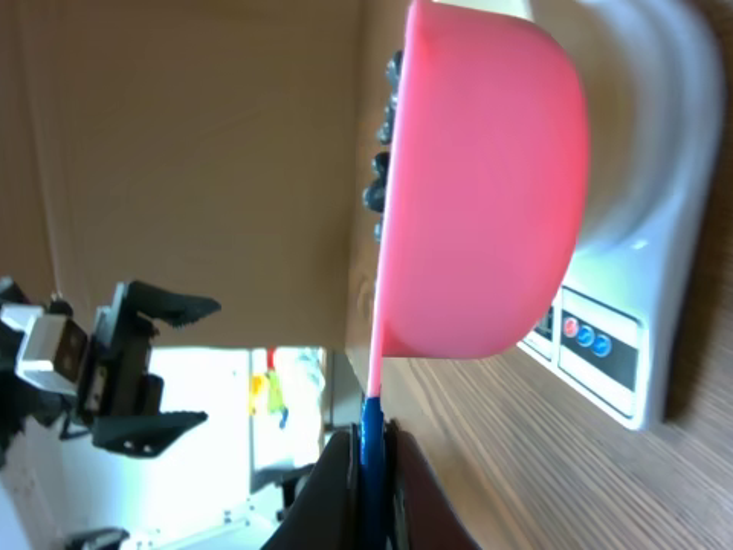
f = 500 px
Operator: Estimate how far from the lens the surface at 464,434 is. [inches] Answer in JSON.
Robot: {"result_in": 19}
Operator: the surface at 694,211 vs the surface at 138,170, which is further away
Answer in JSON.
Robot: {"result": "surface at 138,170"}
Operator: Compute the depth of the surface at 268,517 in camera coordinates. [inches] Answer in JSON.
Robot: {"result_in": 22}
Operator: Compute the depth of the surface at 246,368 in camera coordinates. [inches] Answer in JSON.
Robot: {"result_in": 88}
Operator: How far is the surface at 2,165 from where the picture was taken? [inches] Answer in JSON.
Robot: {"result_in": 33}
Operator: If you stretched a string from the surface at 138,170 straight to the surface at 268,517, how long would it be? [inches] Answer in JSON.
Robot: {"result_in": 26}
